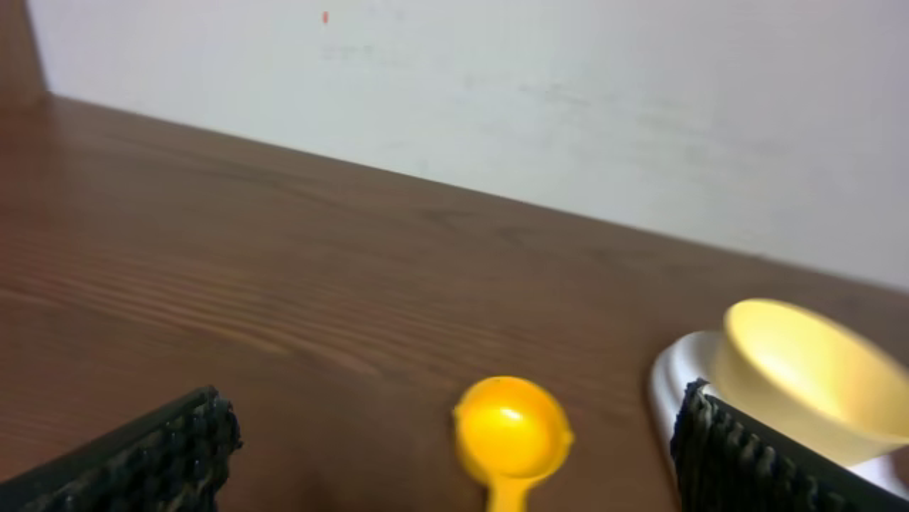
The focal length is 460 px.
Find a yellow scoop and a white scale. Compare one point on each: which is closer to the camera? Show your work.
Yellow scoop: at (513, 434), depth ≈ 29.2 cm
White scale: at (683, 363), depth ≈ 32.9 cm
Compare the depths: 29.2 < 32.9
Answer: yellow scoop
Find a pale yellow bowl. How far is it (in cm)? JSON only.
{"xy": [803, 374], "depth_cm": 33.7}
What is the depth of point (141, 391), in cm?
26.3
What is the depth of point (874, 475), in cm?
28.2
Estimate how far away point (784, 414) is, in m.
0.26
